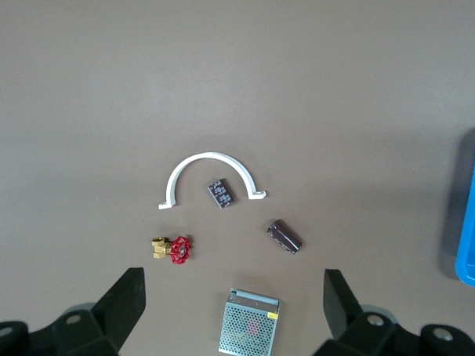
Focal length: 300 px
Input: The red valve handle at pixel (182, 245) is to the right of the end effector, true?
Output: nope
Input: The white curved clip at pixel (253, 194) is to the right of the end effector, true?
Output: yep
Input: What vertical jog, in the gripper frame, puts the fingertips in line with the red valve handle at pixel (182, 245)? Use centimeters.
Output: 11.1 down
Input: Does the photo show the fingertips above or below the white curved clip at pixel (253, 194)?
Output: below
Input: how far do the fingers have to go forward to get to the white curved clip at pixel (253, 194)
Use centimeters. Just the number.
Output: 36.8
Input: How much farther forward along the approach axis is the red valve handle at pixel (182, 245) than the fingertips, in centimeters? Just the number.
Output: 38.9
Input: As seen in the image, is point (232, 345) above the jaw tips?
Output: nope
